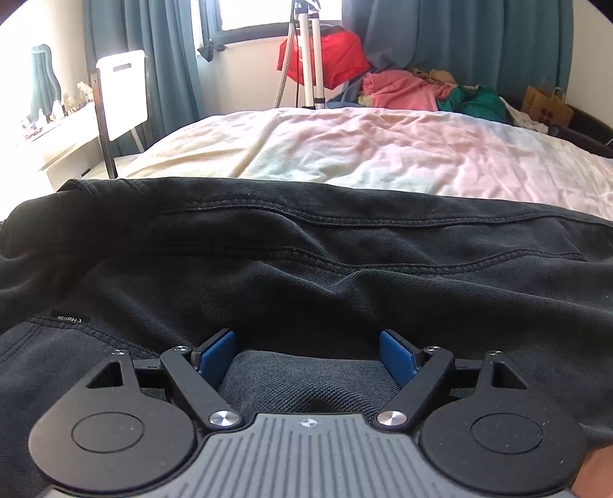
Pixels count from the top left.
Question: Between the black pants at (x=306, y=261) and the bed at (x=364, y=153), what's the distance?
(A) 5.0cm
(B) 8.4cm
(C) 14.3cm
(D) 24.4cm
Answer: (D)

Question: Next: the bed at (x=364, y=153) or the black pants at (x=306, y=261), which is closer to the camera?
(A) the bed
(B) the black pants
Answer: (B)

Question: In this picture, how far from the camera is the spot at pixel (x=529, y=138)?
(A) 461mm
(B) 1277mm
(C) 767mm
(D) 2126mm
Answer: (A)

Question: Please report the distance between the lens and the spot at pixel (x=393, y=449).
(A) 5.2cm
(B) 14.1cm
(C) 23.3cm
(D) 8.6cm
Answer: (A)

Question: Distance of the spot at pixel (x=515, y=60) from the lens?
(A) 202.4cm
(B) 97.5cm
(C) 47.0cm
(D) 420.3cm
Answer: (B)

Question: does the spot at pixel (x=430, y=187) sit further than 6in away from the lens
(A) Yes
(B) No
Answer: (A)

